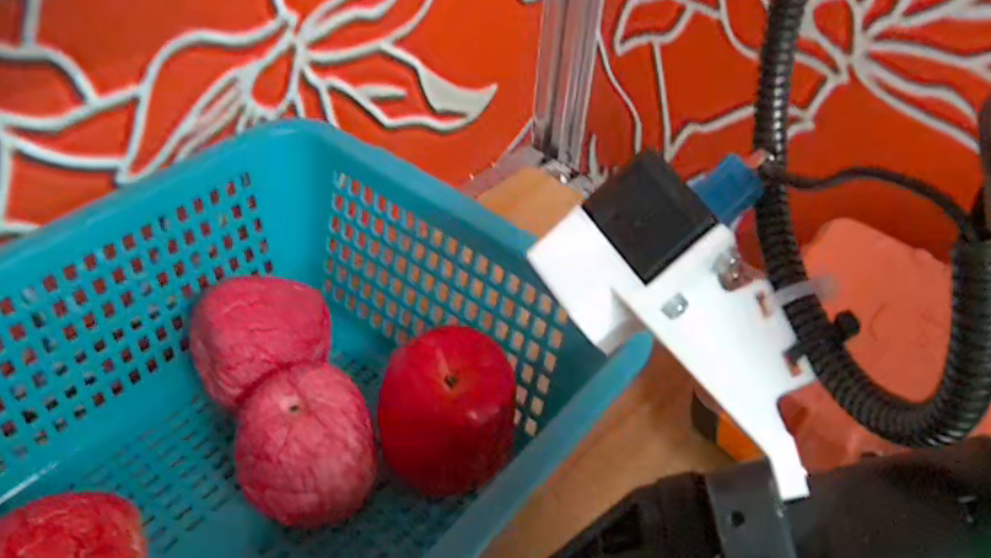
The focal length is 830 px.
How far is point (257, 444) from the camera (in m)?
0.377
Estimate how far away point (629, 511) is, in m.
0.189
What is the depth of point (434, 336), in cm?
41.9
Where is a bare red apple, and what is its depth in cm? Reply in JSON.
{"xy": [450, 387], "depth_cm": 39.9}
